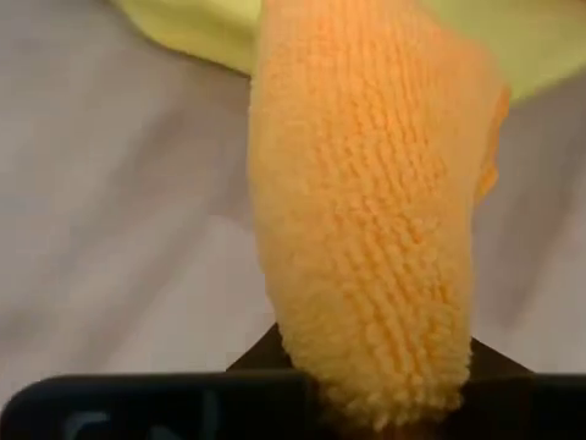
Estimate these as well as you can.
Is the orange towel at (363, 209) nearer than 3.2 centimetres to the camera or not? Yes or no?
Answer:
No
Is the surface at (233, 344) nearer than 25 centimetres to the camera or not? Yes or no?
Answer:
Yes
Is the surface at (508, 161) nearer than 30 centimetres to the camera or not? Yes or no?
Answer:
Yes
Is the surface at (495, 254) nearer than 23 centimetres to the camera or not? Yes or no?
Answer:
Yes
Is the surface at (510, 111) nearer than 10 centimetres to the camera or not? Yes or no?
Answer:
No
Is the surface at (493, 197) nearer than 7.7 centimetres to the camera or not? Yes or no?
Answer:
No
